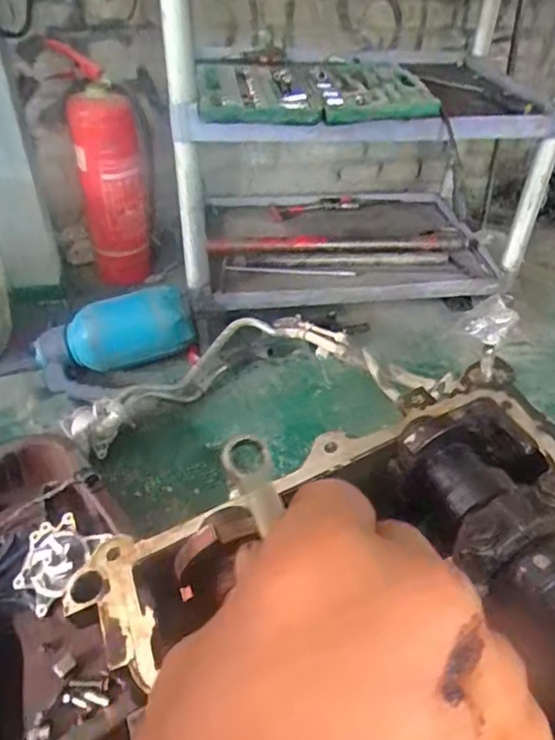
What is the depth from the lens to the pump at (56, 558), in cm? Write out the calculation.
Edge pixels: (106, 533), (38, 618)
Physical size across the line of sight ≈ 13.8 cm
Size in the image = √((106 − 38)² + (618 − 533)²) = 109 px
Focal length ≈ 560 px
Distance from the camera = focal length × physical size ÷ size in the image = 560 × 13.8 ÷ 109 = 70.9 cm
